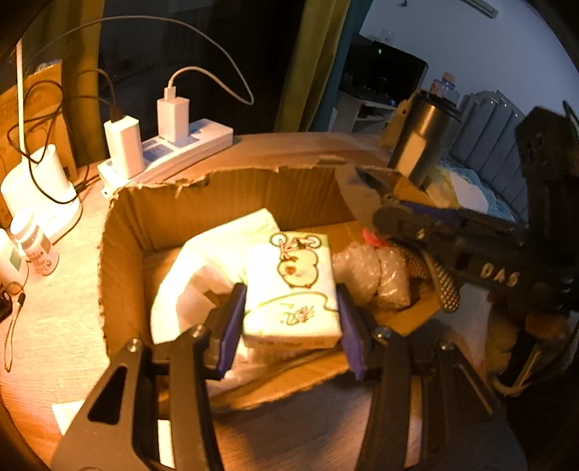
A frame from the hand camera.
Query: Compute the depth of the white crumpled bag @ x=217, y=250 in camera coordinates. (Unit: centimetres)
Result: 14 centimetres
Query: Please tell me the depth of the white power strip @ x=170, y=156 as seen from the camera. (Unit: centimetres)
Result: 22 centimetres
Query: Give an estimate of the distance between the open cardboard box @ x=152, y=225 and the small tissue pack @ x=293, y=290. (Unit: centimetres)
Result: 11 centimetres
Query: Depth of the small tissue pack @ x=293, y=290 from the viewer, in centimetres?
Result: 10 centimetres
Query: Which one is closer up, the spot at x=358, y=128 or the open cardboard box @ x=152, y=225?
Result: the open cardboard box @ x=152, y=225
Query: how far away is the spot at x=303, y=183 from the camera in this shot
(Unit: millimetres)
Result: 175 millimetres
